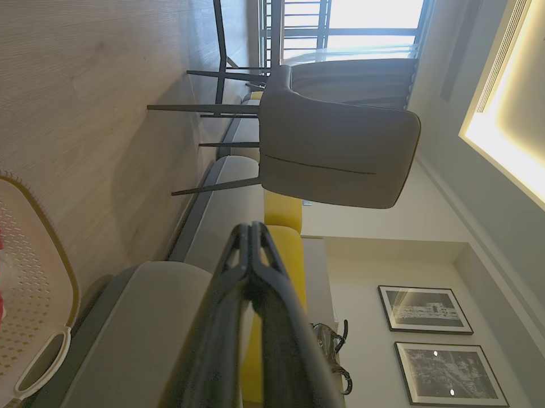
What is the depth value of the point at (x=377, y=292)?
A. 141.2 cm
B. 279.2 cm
B
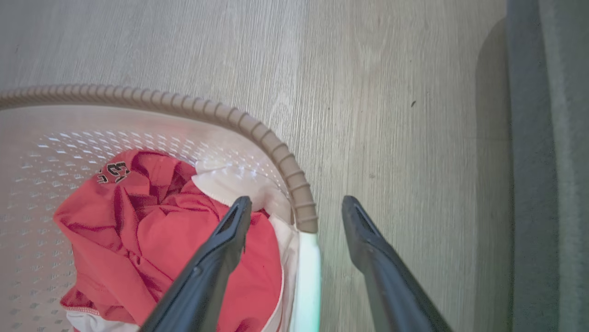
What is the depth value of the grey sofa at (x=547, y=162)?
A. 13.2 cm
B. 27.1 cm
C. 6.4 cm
A
